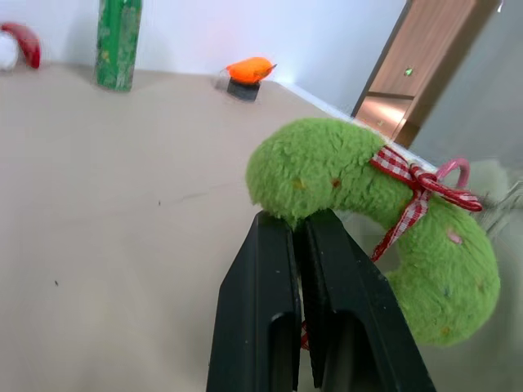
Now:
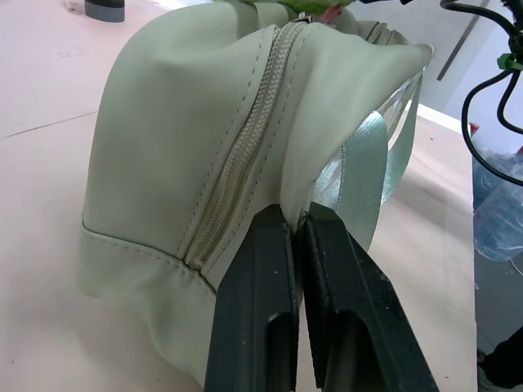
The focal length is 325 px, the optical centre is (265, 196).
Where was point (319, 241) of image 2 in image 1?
on the gripper
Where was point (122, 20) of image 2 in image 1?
[255, 100]
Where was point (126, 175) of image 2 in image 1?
hidden
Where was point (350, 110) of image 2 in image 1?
out of view
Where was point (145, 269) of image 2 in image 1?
hidden
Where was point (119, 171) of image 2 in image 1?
hidden
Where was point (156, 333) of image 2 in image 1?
out of view
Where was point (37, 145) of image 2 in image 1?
[199, 209]
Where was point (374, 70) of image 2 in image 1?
out of view
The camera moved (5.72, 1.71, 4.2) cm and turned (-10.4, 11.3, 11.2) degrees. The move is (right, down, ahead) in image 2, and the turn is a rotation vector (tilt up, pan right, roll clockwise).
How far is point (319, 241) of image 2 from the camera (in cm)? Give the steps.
Same point in image 1: it moves with the camera, so can't triangulate
Depth by eye ≈ 7.1 cm
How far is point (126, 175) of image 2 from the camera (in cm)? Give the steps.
Same point in image 1: hidden, so can't triangulate
Depth by eye ≈ 11.4 cm
